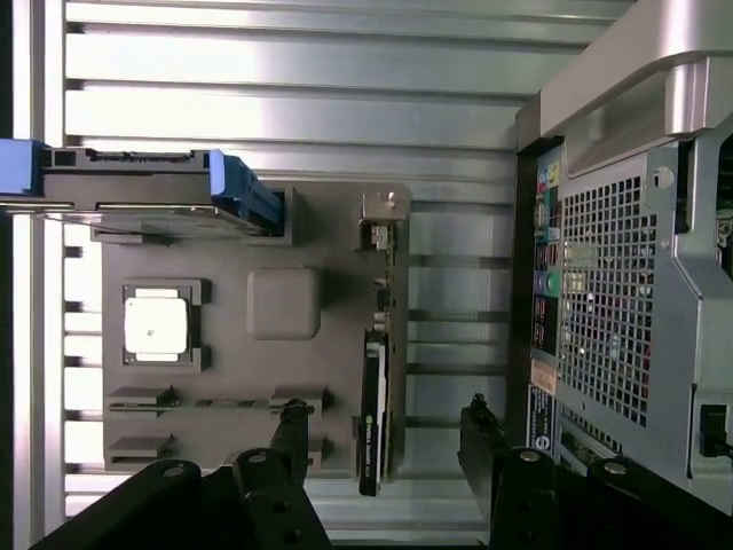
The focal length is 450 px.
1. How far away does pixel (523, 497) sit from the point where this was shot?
About 8.6 cm
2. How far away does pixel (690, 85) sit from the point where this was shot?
About 16.8 cm
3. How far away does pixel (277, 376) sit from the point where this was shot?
About 32.4 cm
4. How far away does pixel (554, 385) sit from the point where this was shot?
About 27.9 cm
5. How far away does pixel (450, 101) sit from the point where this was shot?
About 32.6 cm
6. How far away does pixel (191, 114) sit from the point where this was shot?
About 32.3 cm
